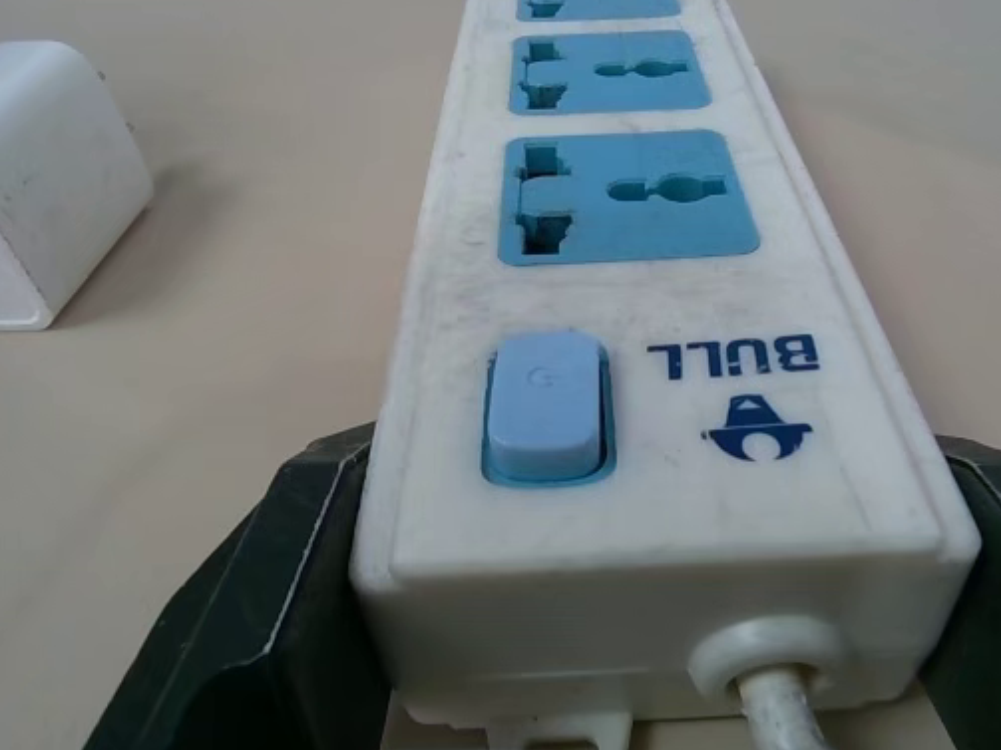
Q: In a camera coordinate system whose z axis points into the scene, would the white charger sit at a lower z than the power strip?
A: no
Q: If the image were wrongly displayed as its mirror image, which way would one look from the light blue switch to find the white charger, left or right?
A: right
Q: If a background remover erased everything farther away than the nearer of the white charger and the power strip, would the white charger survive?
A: no
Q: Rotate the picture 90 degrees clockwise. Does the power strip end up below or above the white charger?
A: below
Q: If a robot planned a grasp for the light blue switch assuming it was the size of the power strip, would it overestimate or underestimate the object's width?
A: overestimate
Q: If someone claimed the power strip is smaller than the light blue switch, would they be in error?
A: yes
